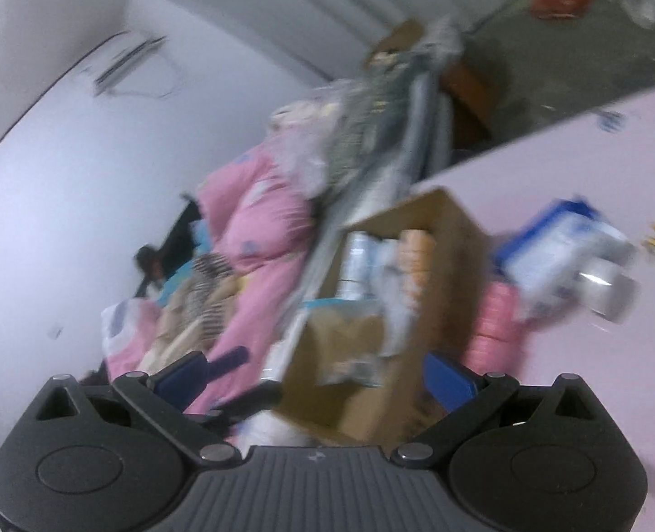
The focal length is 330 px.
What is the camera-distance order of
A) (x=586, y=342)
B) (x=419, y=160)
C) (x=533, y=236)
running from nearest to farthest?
(x=586, y=342)
(x=533, y=236)
(x=419, y=160)

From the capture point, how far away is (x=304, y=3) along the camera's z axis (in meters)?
2.24

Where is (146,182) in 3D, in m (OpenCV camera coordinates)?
(-1.367, -0.638, 2.263)

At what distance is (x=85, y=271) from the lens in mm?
1896

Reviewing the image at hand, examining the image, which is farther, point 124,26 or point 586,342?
point 124,26

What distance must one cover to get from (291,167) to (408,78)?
454 mm

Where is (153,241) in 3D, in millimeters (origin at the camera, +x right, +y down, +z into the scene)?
(-1246, -182, 2213)

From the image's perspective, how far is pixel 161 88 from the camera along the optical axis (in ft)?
8.10

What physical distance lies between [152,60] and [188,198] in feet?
5.01

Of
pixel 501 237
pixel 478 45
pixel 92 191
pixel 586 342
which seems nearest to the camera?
pixel 586 342

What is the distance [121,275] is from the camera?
203.9 centimetres

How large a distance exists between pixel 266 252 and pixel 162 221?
1864 mm

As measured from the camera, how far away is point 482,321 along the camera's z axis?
31.9cm

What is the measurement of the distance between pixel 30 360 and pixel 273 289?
2112mm

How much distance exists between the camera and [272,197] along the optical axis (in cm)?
84.6

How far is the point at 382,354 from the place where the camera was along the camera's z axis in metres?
0.45

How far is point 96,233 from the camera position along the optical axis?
1.99 meters

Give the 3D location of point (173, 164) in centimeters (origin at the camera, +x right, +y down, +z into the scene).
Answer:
(-121.0, -81.0, 241.9)

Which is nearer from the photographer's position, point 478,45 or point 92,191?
point 478,45

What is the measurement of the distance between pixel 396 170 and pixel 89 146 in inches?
98.49

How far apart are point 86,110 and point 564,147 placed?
120.51 inches

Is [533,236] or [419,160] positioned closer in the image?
[533,236]

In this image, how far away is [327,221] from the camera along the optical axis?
0.83 meters
